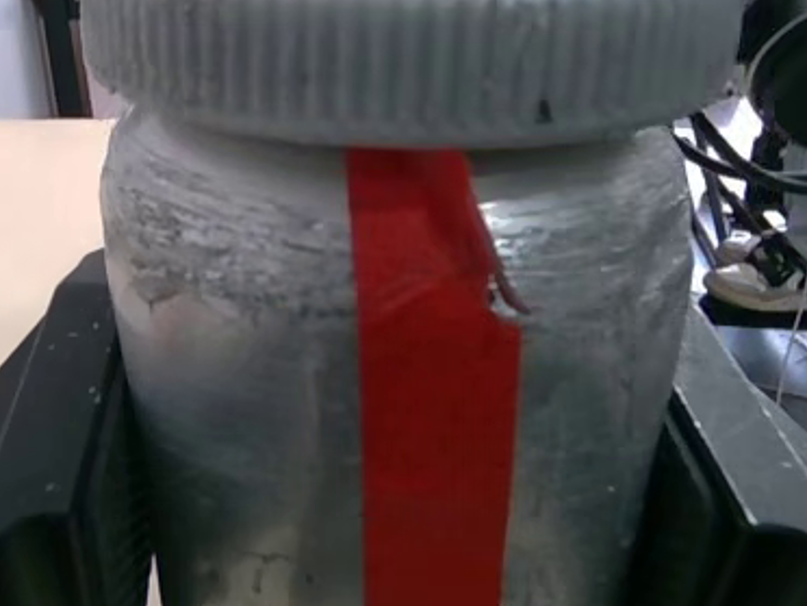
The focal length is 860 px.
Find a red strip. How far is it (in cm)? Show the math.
Position in the image: (441, 357)
Opposite edges: (363, 439), (514, 434)
Apparent size = sqrt((514 - 363)^2 + (439 - 434)^2) = 151 px
Physical size: about 1.0 cm
Distance from the camera = focal length * physical size / apparent size = 860 * 1.0 / 151 = 5.7 cm
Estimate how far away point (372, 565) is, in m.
0.06
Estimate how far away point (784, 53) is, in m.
0.28
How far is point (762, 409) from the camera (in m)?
0.06
